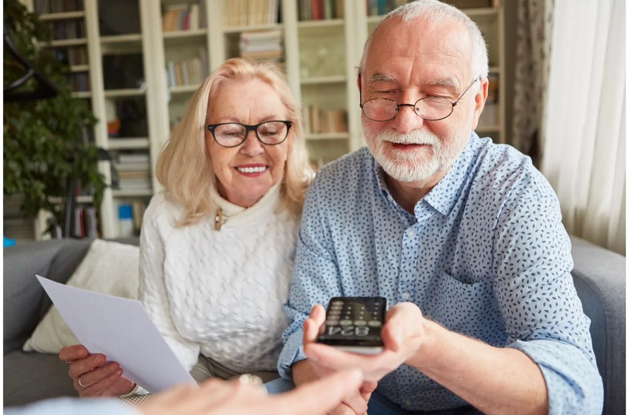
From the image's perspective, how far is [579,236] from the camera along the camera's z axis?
5.94 feet

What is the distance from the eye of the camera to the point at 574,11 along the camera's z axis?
195 cm

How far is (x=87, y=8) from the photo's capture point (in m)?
3.68

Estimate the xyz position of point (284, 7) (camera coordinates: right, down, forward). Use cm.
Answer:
(-20, -133, 352)

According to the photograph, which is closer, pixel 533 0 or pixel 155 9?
pixel 533 0

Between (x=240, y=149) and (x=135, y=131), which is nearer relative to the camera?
(x=240, y=149)

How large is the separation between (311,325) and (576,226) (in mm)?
1493

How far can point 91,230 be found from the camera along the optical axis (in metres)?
3.89

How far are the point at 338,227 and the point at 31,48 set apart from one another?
2.61 m

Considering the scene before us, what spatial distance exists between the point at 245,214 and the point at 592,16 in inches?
54.3

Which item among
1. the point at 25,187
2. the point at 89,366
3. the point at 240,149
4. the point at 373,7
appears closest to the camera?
the point at 89,366

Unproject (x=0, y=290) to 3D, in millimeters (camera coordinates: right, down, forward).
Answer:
(-690, 182, 1161)

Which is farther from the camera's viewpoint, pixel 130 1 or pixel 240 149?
pixel 130 1

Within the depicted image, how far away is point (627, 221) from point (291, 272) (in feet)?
2.51

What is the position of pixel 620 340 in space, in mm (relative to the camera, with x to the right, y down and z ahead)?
(606, 264, 1045)

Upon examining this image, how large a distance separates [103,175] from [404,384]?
2722 mm

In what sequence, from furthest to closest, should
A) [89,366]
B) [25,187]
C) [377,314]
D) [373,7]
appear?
[373,7]
[25,187]
[89,366]
[377,314]

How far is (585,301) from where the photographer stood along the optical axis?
1113 mm

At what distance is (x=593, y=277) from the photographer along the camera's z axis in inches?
44.3

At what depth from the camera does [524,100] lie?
3256mm

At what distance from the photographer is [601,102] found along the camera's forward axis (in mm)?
1586

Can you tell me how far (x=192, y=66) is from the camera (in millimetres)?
3709

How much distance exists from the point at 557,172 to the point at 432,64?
1.46m
